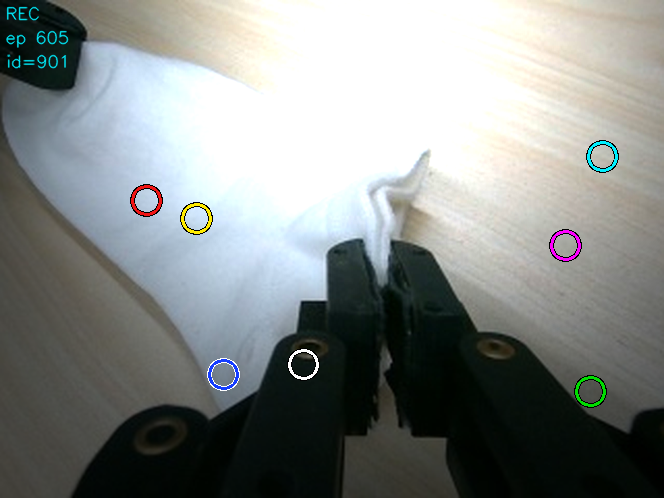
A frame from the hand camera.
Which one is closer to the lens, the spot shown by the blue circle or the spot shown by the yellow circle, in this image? The spot shown by the blue circle
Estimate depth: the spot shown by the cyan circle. 0.141 meters
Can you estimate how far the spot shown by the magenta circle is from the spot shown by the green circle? 0.041 meters
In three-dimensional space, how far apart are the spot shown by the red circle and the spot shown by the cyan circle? 0.158 meters
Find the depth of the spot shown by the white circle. 0.066 meters
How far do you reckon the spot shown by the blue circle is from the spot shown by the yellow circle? 0.067 meters
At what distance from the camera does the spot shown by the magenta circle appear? 0.132 meters
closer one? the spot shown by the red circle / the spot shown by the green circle The spot shown by the green circle
